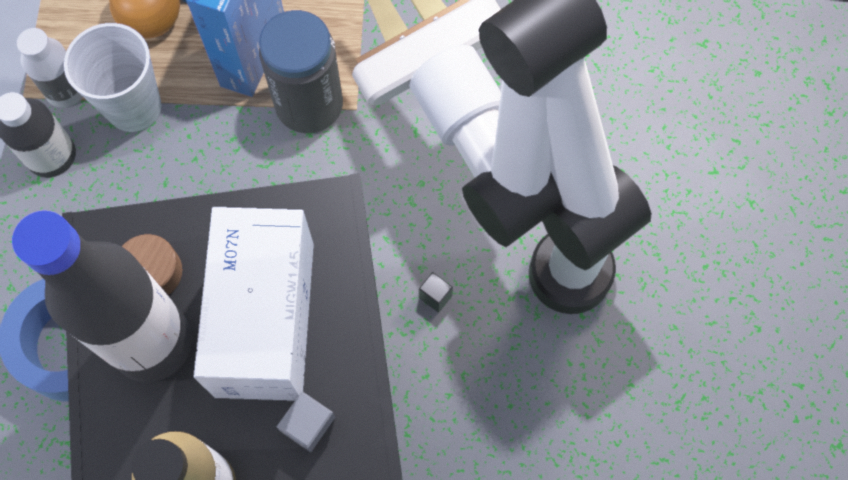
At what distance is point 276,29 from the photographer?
3.260 ft

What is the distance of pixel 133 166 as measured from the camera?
3.603ft

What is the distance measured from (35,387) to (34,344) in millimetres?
68

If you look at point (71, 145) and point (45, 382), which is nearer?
point (45, 382)

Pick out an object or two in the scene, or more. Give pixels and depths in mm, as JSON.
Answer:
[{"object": "block", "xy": [306, 421], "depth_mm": 716}, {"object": "jar", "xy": [301, 71], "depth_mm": 981}]

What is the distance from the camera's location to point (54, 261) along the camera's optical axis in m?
0.536

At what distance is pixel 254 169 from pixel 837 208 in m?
0.613

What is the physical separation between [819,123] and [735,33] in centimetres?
13.6

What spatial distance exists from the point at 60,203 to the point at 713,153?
2.265ft

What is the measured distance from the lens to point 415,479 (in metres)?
0.993

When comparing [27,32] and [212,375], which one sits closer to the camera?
[212,375]

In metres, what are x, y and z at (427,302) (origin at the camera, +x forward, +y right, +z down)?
(1.040, 0.004, 0.063)

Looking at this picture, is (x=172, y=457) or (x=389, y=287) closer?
(x=172, y=457)

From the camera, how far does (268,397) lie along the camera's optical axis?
73.5cm

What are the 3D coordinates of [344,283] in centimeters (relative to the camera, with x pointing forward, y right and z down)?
(77.2, -5.9, 3.2)

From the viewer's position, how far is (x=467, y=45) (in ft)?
2.967

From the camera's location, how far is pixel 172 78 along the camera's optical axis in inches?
44.49

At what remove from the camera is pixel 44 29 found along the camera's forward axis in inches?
45.26
